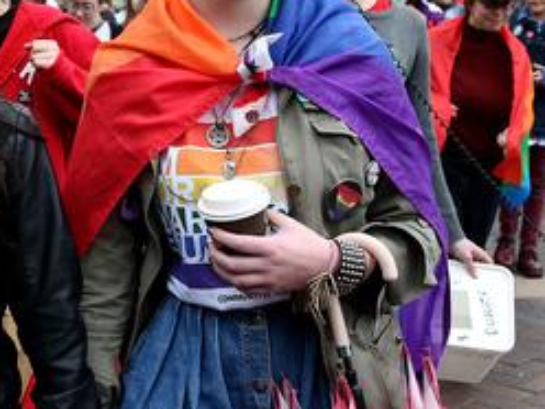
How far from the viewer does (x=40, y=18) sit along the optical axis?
3563mm

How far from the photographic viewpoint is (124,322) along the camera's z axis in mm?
2167

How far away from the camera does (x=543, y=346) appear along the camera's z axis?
6.51m

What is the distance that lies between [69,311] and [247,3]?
68 centimetres

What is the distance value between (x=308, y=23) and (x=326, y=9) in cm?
6

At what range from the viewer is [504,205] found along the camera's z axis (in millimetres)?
7817

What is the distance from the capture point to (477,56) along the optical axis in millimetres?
6931

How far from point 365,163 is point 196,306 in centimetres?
41

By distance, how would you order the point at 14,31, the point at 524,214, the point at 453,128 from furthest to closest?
the point at 524,214, the point at 453,128, the point at 14,31

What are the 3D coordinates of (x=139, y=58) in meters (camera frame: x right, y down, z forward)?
(-0.25, -0.28, 2.10)

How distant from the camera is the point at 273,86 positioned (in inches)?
81.9

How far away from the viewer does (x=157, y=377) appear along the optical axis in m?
2.11

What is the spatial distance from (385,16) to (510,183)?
2696 mm

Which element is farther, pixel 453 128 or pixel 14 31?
pixel 453 128

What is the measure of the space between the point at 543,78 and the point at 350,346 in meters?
6.64

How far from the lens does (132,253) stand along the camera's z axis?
220 cm

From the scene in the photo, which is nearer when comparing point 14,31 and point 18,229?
point 18,229

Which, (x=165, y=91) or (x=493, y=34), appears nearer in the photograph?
(x=165, y=91)

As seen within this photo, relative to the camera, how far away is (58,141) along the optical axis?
3224 mm

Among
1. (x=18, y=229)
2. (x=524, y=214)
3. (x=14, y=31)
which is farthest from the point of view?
(x=524, y=214)

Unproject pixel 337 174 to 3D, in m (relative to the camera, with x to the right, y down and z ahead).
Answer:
(0.12, -0.05, 2.07)

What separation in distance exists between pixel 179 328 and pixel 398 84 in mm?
624

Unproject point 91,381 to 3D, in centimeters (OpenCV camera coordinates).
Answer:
(-34, 33, 206)
